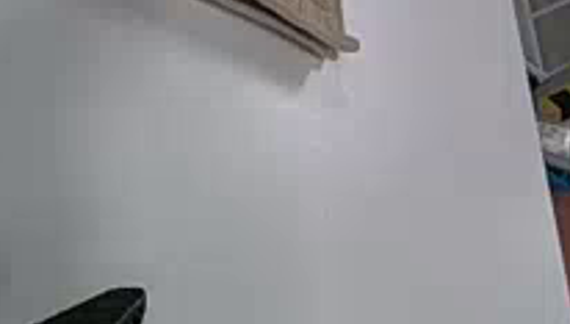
Q: At what distance from the camera does point 211,181 appear?
[A] 25.4 cm
[B] 7.2 cm
[C] 13.5 cm
A: A
Q: Which is closest to the camera between point 394,308 and point 206,184?
[A] point 394,308
[B] point 206,184
A: B
Q: Of point 477,128 and point 261,31, which lies nearer to the camera?
[A] point 261,31
[B] point 477,128
A: A
Q: What depth does the camera see point 12,12 at?
[A] 44.9 cm
[B] 88.1 cm
[C] 172.8 cm
[D] 22.9 cm
A: D
Q: Please tell me the depth of point 109,59 as seen from the camera.
[A] 43.3 cm
[B] 24.5 cm
A: B
